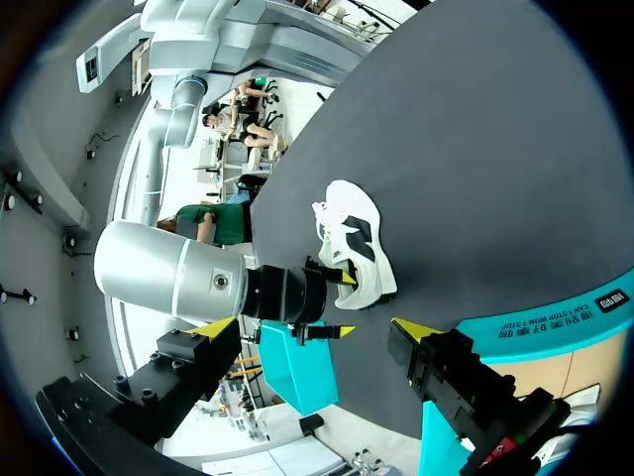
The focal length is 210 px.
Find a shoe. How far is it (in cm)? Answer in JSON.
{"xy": [347, 218], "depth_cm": 42.1}
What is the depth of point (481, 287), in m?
0.242
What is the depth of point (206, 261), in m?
0.204
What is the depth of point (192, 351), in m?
0.059
